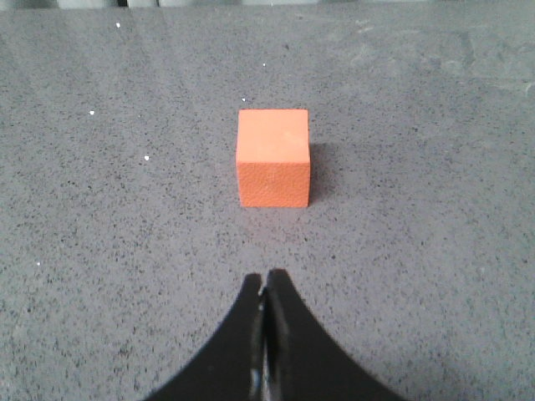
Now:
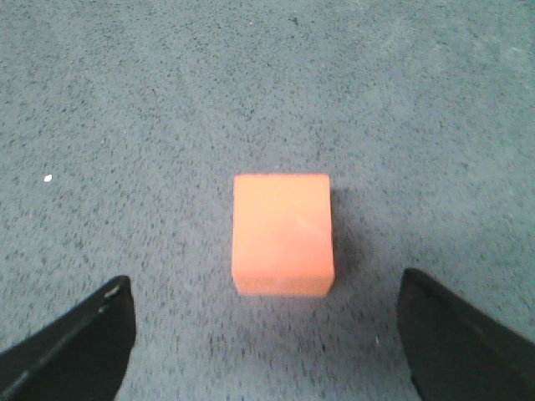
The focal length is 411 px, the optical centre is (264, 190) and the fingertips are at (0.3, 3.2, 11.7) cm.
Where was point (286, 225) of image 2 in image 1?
[275, 135]
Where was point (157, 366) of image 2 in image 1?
[176, 251]
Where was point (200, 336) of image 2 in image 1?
[209, 232]
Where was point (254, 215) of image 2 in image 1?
[252, 130]
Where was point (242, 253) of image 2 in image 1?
[243, 150]
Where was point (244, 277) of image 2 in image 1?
[244, 163]
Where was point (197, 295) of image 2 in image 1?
[208, 207]
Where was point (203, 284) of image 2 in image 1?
[213, 201]
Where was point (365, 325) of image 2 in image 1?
[338, 225]
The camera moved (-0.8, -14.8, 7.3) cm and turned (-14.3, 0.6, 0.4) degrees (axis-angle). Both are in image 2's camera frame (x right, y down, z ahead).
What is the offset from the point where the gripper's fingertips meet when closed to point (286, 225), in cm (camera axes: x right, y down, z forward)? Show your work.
Same point in image 1: (275, 135)
Lens distortion: small
Corrected for the turn = (275, 135) rotated by (14.3, -0.6, -0.4) degrees = (270, 25)
Disparity in y = 25 - 225 = -200 px
Pixels from centre = 25 - 190 = -165 px
Depth = (focal length * move down - pixels from centre * move ahead) / disparity = (411 * (-14.8) - (-165) * 7.3) / (-200) = (-6082.8 - (-1204.5)) / (-200) = -4878.3 / (-200) = 24.4 cm
Right of the camera = (x - centre x) * depth / focal length = (286 - 264) * 24.4 / 411 = 1.3 cm
Down from the camera = (y - centre y) * depth / focal length = (225 - 190) * 24.4 / 411 = 2.1 cm
Offset = (right, down, depth) - fingertips = (1.3, 2.1, 24.4) - (0.3, 3.2, 11.7) = (1.0, -1.1, 12.7) cm
Is that point where the fingertips would close? no
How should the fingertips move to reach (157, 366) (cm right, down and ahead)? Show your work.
Same point in image 1: (176, 251)
Lens distortion: small
Corrected for the turn = (176, 251) rotated by (14.3, -0.6, -0.4) degrees = (172, 148)
Disparity in y = 148 - 366 = -218 px
Pixels from centre = 148 - 190 = -42 px
Depth = (focal length * move down - pixels from centre * move ahead) / disparity = (411 * (-14.8) - (-42) * 7.3) / (-218) = (-6082.8 - (-306.6)) / (-218) = -5776.2 / (-218) = 26.5 cm
Right of the camera ~ -6.8 cm
Down from the camera ~ 11.2 cm
Offset = (right, down, depth) - fingertips = (-6.8, 11.2, 26.5) - (0.3, 3.2, 11.7) = (-7.1, 8.0, 14.8) cm
Is that point where the fingertips would close? no
